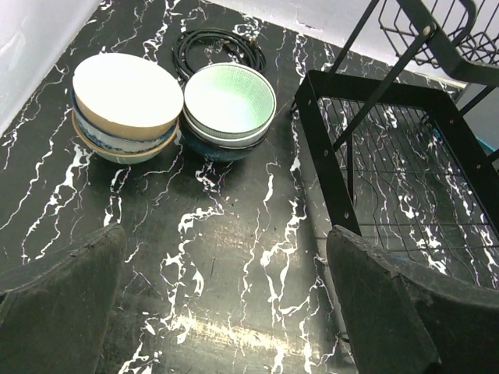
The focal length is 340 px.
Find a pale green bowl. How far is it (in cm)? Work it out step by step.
Position in the image: (228, 91)
Opposite edges: (185, 101), (275, 101)
Size in the image = 275 - 185 = 90 px
Physical size ≈ 11.1 cm
Distance = focal length · physical size / size in the image = 340 · 11.1 / 90 = 41.9 cm
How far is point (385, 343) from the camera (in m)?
0.094
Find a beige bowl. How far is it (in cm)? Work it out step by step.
Position in the image: (130, 97)
Opposite edges: (73, 78), (178, 113)
Size in the image = √((178 - 73)² + (113 - 78)²) = 111 px
Physical size ≈ 11.1 cm
Distance = focal length · physical size / size in the image = 340 · 11.1 / 111 = 34.0 cm
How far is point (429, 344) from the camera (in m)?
0.074
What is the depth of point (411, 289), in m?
0.081
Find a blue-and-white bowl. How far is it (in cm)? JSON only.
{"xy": [116, 144], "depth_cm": 35.5}
